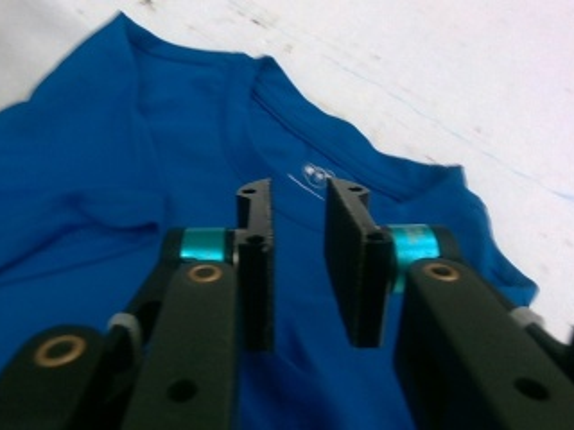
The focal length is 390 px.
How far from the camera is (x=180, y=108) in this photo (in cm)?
21.2

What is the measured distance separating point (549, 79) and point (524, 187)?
0.09 meters

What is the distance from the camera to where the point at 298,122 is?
215 millimetres

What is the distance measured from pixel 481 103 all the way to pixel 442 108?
2.6cm

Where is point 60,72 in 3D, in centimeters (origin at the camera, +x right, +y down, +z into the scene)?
(-12.9, -8.1, 21.1)

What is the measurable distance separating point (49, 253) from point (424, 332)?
0.549 ft

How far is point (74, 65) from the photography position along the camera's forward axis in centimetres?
21.5

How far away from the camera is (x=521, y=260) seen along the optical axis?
19.8 cm

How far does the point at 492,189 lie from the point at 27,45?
28.3cm

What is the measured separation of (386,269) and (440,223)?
0.12 m

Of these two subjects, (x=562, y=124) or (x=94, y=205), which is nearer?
(x=94, y=205)

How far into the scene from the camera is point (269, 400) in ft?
0.50

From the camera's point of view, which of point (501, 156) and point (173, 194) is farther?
point (501, 156)

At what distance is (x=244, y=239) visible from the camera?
84 millimetres

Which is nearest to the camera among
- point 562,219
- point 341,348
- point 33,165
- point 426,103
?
point 341,348

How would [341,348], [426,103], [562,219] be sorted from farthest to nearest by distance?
[426,103], [562,219], [341,348]

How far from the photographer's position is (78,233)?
175 millimetres

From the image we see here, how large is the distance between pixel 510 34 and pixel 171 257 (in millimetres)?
291

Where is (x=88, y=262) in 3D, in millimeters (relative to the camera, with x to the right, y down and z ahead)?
(-90, 22, 170)

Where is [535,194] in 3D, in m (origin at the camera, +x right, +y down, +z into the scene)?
(0.132, -0.011, 0.217)

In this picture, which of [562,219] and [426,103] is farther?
[426,103]

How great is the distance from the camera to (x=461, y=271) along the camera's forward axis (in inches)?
2.88

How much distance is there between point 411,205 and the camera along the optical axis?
19.5 cm
